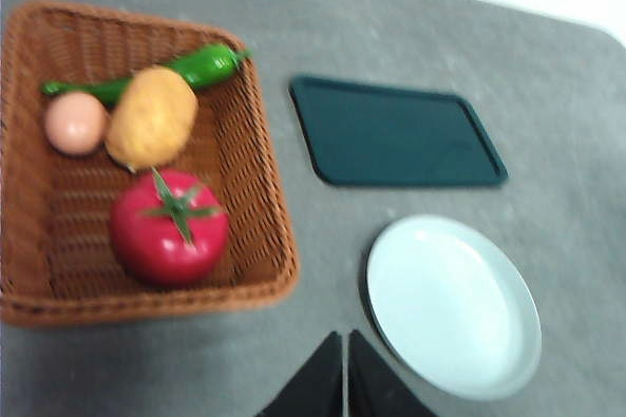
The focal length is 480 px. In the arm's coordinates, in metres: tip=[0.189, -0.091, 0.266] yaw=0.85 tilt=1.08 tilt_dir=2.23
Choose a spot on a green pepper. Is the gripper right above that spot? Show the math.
Green pepper: pixel (195, 70)
Going straight down, the gripper lands: below the image
Offset right in the image ≈ -0.083 m
Offset up in the image ≈ 0.326 m
Image right, in the arm's axes = (cos(yaw), sin(yaw)) = (cos(0.85), sin(0.85)) = (0.660, 0.751)
Image up, in the arm's axes = (-sin(yaw), cos(yaw)) = (-0.751, 0.660)
Move = offset right × image right + offset up × image up = -0.083 × (0.660, 0.751) + 0.326 × (-0.751, 0.660) = (-0.300, 0.153) m
New position = tip + move = (0.189, -0.091) + (-0.300, 0.153) = (-0.111, 0.062) m
Length of the move = √((-0.300)² + 0.153²) = 0.337 m
Lined up (within 0.02 m)? 0.337 ≥ 0.02, so no
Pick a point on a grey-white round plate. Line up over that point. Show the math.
Grey-white round plate: pixel (454, 304)
Going straight down, the gripper lands: below the image
Offset right in the image ≈ 0.201 m
Offset up in the image ≈ 0.187 m
Image right, in the arm's axes = (cos(yaw), sin(yaw)) = (cos(0.85), sin(0.85)) = (0.660, 0.751)
Image up, in the arm's axes = (-sin(yaw), cos(yaw)) = (-0.751, 0.660)
Move = offset right × image right + offset up × image up = 0.201 × (0.660, 0.751) + 0.187 × (-0.751, 0.660) = (-0.008, 0.274) m
New position = tip + move = (0.189, -0.091) + (-0.008, 0.274) = (0.181, 0.183) m
Length of the move = √((-0.008)² + 0.274²) = 0.274 m
Lined up before the move (within 0.02 m)? 0.274 ≥ 0.02, so no
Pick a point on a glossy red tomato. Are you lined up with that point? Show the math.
Glossy red tomato: pixel (170, 230)
Going straight down, the gripper lands: below the image
Offset right in the image ≈ -0.064 m
Offset up in the image ≈ 0.144 m
Image right, in the arm's axes = (cos(yaw), sin(yaw)) = (cos(0.85), sin(0.85)) = (0.660, 0.751)
Image up, in the arm's axes = (-sin(yaw), cos(yaw)) = (-0.751, 0.660)
Move = offset right × image right + offset up × image up = -0.064 × (0.660, 0.751) + 0.144 × (-0.751, 0.660) = (-0.150, 0.047) m
New position = tip + move = (0.189, -0.091) + (-0.150, 0.047) = (0.039, -0.044) m
Length of the move = √((-0.150)² + 0.047²) = 0.157 m
Lined up (within 0.02 m)? 0.157 ≥ 0.02, so no
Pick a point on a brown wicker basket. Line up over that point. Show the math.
Brown wicker basket: pixel (269, 219)
Going straight down, the gripper lands: below the image
Offset right in the image ≈ 0.002 m
Offset up in the image ≈ 0.192 m
Image right, in the arm's axes = (cos(yaw), sin(yaw)) = (cos(0.85), sin(0.85)) = (0.660, 0.751)
Image up, in the arm's axes = (-sin(yaw), cos(yaw)) = (-0.751, 0.660)
Move = offset right × image right + offset up × image up = 0.002 × (0.660, 0.751) + 0.192 × (-0.751, 0.660) = (-0.143, 0.128) m
New position = tip + move = (0.189, -0.091) + (-0.143, 0.128) = (0.046, 0.037) m
Length of the move = √((-0.143)² + 0.128²) = 0.192 m
Lined up before the move (within 0.02 m)? 0.192 ≥ 0.02, so no
